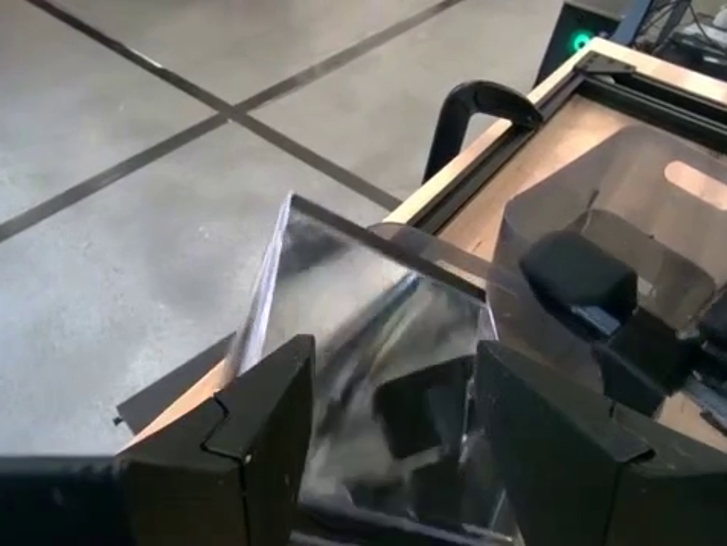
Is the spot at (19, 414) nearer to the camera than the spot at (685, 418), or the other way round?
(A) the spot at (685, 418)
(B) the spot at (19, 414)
(A)
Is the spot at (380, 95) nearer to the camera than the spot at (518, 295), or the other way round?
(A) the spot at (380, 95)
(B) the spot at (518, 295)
(B)
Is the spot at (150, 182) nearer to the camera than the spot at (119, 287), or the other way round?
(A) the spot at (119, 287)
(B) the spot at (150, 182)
(A)
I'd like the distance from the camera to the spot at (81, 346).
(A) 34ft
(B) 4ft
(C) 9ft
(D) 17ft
(B)
